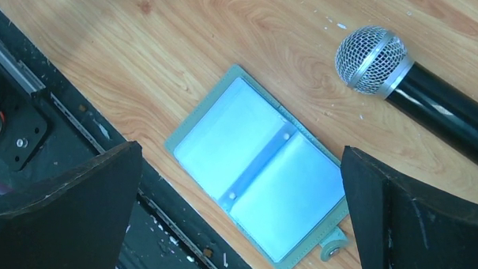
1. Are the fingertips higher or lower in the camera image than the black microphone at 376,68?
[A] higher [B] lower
B
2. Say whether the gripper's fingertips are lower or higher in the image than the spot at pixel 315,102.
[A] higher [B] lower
B
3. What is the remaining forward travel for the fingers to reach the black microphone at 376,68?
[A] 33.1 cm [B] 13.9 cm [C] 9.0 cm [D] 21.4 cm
C
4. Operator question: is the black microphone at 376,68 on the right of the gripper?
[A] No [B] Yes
B
